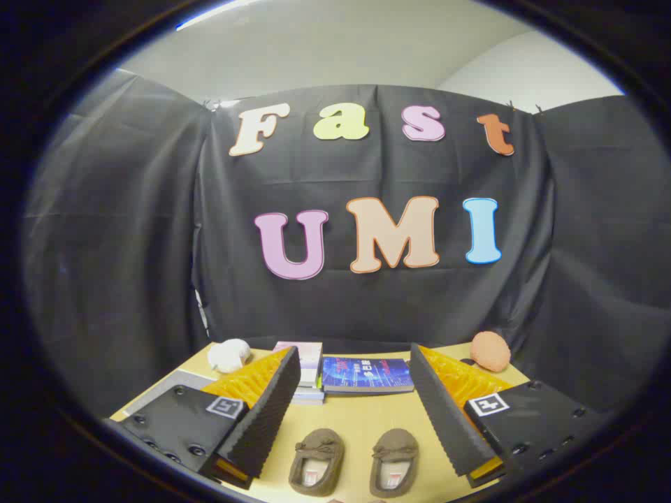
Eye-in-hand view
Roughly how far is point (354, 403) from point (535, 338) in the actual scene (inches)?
Approximately 40.0 inches.
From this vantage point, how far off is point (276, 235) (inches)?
I'd estimate 35.0 inches.
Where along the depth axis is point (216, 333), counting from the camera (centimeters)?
It's 94.9 centimeters away.
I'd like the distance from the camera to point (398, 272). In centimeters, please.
Roughly 85.9 centimeters from the viewpoint.
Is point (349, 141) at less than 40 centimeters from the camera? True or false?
False
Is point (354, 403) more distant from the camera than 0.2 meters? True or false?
True
